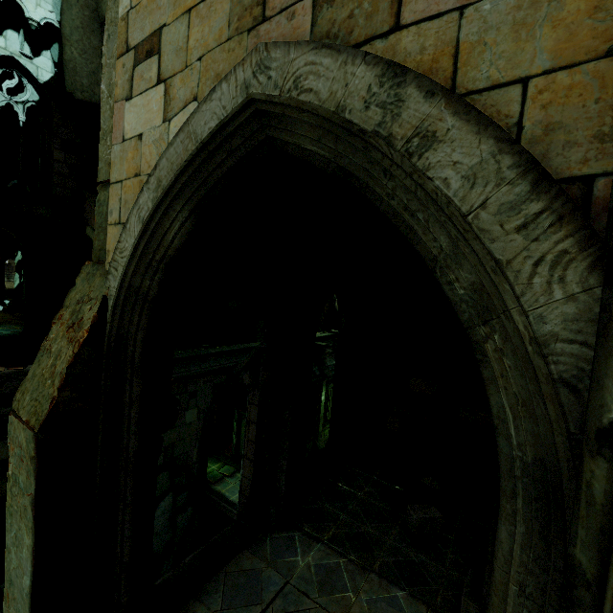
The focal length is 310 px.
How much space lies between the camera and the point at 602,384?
83cm

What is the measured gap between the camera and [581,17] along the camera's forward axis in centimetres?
109

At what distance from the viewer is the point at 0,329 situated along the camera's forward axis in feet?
48.5

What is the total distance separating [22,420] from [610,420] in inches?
157

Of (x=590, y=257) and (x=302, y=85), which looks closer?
(x=590, y=257)

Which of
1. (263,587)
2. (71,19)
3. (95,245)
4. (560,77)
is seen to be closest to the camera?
(560,77)

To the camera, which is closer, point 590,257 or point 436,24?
point 590,257

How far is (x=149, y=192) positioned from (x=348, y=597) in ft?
19.1

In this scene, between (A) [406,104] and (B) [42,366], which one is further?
(B) [42,366]

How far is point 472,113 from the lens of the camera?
4.04 ft

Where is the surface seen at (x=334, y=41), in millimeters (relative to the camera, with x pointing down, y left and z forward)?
(-1424, -152, 1647)

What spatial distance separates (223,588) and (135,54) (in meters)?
6.52

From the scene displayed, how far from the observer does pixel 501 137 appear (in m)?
1.18

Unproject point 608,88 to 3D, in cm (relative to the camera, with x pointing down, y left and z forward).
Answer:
(-75, -104, 106)

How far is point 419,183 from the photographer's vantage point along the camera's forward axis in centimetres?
132

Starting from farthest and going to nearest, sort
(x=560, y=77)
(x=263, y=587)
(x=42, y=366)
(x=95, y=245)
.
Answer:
(x=263, y=587) → (x=95, y=245) → (x=42, y=366) → (x=560, y=77)

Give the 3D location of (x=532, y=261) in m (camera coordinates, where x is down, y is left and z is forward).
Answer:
(-0.16, -0.82, 1.12)

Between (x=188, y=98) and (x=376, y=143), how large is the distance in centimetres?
176

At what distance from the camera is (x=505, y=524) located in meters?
1.32

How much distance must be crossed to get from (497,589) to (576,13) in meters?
2.30

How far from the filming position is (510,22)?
1.21 m

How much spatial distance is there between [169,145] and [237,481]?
19294mm

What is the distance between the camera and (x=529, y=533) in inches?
47.9
